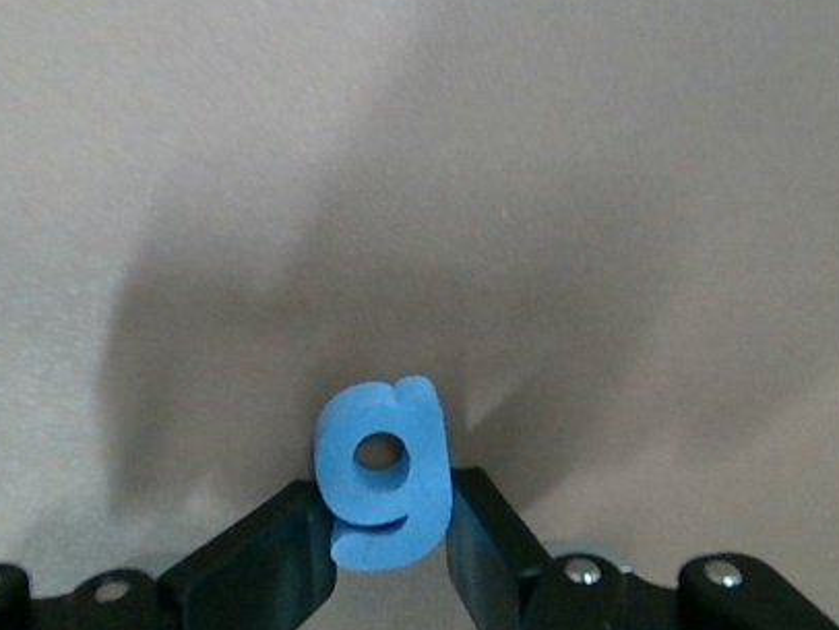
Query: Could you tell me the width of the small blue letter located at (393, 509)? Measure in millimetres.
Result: 24 mm
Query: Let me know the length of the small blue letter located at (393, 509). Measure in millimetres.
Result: 34 mm
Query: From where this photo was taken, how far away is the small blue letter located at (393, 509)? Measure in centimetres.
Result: 14.4 cm
